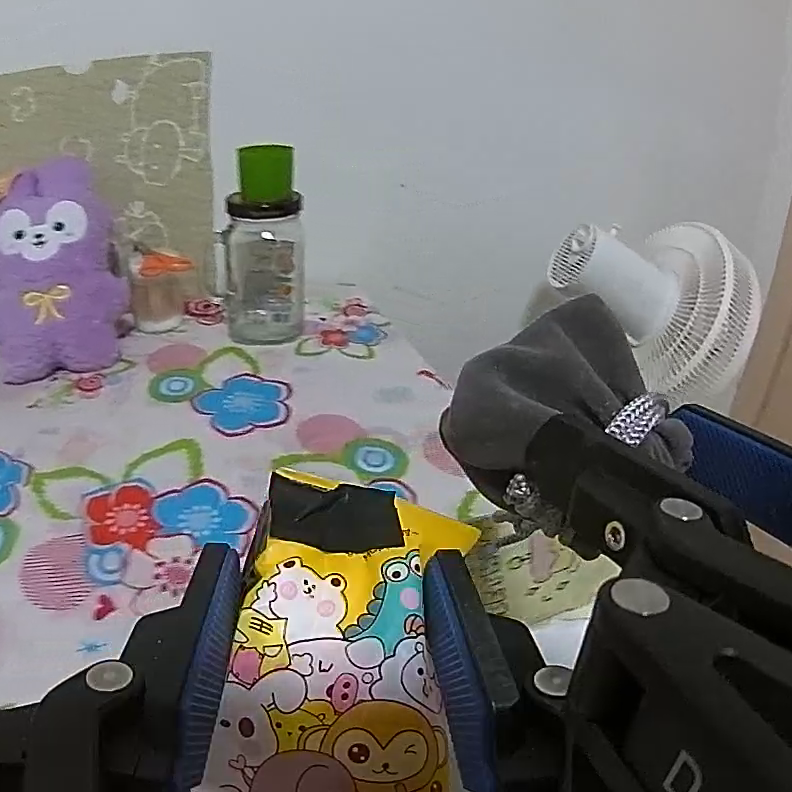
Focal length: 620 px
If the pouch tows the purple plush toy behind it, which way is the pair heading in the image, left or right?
right
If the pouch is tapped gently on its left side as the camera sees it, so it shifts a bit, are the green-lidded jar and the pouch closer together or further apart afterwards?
further apart
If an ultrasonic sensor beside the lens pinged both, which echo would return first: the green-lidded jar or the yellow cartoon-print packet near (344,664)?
the yellow cartoon-print packet
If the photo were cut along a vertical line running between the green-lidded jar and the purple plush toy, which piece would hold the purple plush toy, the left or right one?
left
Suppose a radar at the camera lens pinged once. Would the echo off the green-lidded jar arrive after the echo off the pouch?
yes
